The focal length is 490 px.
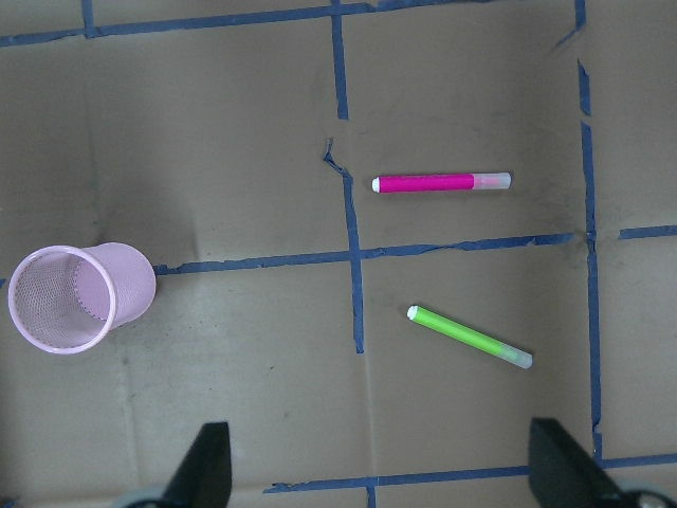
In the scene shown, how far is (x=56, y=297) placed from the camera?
0.455 metres

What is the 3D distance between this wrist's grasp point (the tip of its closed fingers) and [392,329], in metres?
0.343

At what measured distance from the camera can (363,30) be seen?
47.7cm

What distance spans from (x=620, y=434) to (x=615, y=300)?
14.2 centimetres

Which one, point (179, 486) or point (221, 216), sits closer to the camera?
point (179, 486)

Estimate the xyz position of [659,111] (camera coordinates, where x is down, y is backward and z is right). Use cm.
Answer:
(-13.8, -48.1, 31.1)

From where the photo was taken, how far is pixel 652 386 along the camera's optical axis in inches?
19.79

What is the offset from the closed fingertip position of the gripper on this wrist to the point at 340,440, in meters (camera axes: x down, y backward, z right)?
(0.138, -0.349, -0.016)

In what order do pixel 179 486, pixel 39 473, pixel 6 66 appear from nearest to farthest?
pixel 179 486 < pixel 6 66 < pixel 39 473

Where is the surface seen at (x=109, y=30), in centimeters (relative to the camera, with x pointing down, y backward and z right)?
(-21.6, -47.7, -23.0)

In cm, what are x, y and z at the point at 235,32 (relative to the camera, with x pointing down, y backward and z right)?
(-21.3, -47.7, -10.7)

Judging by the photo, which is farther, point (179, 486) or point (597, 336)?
point (597, 336)

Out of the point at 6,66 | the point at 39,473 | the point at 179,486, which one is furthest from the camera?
the point at 39,473

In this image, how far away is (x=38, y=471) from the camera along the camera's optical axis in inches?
20.19

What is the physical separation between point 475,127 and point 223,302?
0.307 metres

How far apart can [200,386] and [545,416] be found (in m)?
0.358

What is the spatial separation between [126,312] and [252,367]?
0.138 metres

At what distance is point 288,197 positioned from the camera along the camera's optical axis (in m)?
0.490

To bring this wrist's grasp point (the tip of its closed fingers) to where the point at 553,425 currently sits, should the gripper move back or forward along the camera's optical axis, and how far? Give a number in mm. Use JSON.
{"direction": "back", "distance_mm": 22}

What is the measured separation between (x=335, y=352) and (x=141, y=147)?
0.932ft

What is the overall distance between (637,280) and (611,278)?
2.6 centimetres

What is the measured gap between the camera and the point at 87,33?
47.7cm

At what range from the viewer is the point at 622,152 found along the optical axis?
0.484 metres

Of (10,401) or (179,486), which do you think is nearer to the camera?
(179,486)

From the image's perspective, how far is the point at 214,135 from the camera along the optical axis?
0.485 meters

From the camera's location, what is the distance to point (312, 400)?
506 millimetres

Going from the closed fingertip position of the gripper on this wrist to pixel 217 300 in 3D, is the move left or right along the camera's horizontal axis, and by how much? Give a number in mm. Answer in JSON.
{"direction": "left", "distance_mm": 140}
